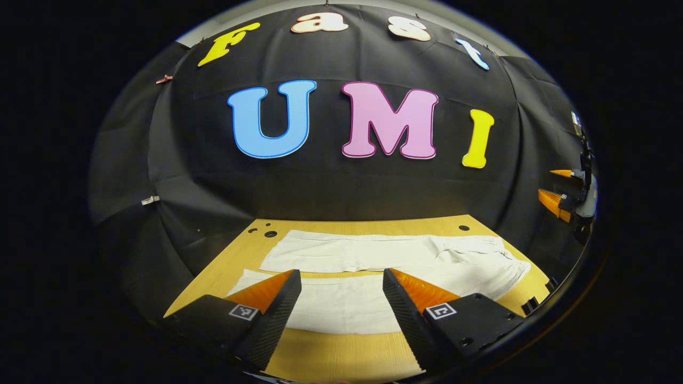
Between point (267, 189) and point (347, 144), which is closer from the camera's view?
point (347, 144)

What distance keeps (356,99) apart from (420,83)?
0.843 ft

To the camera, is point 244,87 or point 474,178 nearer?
point 244,87

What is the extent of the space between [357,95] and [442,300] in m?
0.59

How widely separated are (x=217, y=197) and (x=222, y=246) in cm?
29.1

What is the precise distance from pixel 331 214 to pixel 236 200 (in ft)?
1.46

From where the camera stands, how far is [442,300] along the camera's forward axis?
78 millimetres

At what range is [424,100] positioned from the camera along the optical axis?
1.500 feet

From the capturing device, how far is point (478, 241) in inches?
19.27

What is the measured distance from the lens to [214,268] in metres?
0.38

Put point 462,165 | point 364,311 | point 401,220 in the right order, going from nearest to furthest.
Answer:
1. point 364,311
2. point 462,165
3. point 401,220

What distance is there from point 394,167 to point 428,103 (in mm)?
305

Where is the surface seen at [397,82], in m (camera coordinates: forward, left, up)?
(0.435, -0.190, 0.433)

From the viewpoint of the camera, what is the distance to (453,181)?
0.61 m

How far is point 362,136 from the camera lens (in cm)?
52.2

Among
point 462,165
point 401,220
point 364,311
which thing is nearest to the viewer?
point 364,311

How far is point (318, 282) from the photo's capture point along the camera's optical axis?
15.53 inches

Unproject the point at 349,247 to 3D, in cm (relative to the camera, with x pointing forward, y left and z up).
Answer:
(55.3, -2.7, -19.8)

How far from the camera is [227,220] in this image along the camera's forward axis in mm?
696

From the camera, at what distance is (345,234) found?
0.65 meters

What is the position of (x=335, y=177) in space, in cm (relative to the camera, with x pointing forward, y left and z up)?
(60.9, 2.1, 7.3)

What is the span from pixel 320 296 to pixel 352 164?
47.1cm

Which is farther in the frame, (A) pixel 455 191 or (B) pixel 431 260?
(A) pixel 455 191
